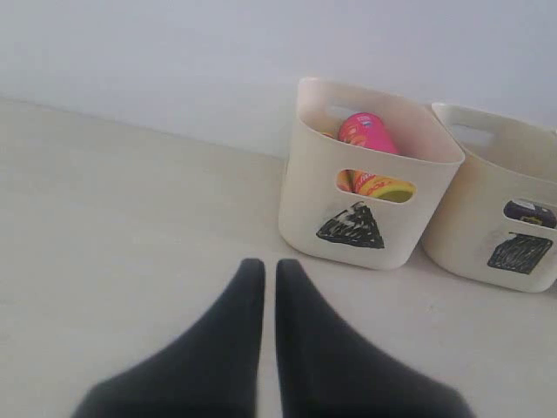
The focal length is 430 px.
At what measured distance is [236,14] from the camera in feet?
1.923

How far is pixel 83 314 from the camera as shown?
348 mm

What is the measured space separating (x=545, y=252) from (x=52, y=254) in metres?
0.497

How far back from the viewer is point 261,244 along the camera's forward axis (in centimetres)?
47.8

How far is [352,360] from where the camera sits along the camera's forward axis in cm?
6.3

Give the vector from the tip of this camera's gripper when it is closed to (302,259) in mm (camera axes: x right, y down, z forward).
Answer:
(26, 44, 348)

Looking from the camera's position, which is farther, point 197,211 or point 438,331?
point 197,211

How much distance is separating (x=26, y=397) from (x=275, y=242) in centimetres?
27.1

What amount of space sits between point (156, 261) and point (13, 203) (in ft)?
0.569

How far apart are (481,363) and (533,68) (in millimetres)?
422

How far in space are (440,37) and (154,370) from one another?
0.618 metres

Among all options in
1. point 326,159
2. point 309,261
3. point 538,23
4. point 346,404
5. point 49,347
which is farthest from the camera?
point 538,23

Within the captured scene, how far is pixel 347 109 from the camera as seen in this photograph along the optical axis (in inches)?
24.62

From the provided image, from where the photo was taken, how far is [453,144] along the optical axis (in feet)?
1.500

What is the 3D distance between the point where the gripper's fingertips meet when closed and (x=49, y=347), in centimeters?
27.2

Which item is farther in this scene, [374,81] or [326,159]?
[374,81]

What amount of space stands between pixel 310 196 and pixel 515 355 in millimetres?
242

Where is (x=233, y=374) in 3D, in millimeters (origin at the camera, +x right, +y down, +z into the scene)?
(-6, 26, 61)

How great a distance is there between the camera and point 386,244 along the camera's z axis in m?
0.451

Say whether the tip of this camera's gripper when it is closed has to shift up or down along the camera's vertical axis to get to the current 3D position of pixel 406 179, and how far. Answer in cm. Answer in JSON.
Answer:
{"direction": "up", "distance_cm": 4.1}

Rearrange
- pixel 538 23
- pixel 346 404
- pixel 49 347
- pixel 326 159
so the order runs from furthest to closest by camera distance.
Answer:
pixel 538 23, pixel 326 159, pixel 49 347, pixel 346 404

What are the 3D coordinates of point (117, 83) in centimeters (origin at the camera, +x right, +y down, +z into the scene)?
(-23.9, -15.9, 64.6)

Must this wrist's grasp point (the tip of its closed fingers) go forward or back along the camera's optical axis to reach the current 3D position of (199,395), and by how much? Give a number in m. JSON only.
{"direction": "back", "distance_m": 0.066}

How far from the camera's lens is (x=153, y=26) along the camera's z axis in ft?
1.972

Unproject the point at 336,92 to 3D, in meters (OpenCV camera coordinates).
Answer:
(0.085, -0.138, 0.613)

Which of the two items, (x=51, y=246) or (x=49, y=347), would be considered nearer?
(x=49, y=347)

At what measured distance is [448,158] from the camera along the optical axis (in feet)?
1.493
